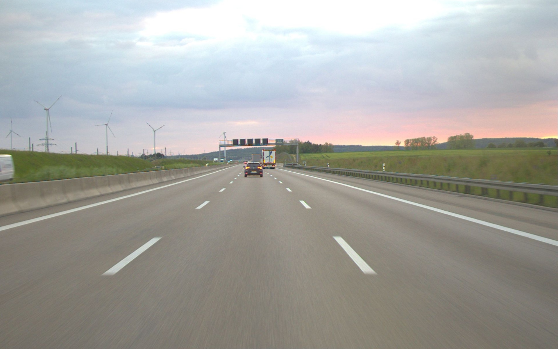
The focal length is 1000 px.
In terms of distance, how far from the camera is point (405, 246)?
17.8 m

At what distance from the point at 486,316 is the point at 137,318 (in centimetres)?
343

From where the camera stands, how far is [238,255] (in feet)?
52.1

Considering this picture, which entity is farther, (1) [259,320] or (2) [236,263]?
(2) [236,263]

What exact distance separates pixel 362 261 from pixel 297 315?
5413mm

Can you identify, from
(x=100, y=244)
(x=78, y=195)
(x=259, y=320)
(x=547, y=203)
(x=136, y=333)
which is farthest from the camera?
(x=78, y=195)

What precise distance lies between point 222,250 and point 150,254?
1391mm

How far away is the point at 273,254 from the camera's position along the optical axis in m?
16.1

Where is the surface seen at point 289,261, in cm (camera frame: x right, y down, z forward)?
(19, 135, 1497)

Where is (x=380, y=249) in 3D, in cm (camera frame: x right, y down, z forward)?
(175, 134, 1695)

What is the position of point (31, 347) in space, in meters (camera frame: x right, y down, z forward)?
(-1.99, 1.42, 8.07)

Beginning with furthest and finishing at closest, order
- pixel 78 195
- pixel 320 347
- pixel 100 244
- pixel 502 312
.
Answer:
pixel 78 195, pixel 100 244, pixel 502 312, pixel 320 347

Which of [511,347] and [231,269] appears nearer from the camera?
[511,347]

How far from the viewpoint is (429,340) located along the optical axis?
846 centimetres

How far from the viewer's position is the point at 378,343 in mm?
8323

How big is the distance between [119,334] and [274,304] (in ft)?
7.53

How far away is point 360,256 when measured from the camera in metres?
15.9

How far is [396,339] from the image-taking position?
8.48m

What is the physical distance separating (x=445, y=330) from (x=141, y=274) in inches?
213

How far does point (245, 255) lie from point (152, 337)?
7288mm

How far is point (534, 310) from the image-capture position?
33.8ft

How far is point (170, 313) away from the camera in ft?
32.5

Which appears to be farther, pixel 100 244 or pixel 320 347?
pixel 100 244
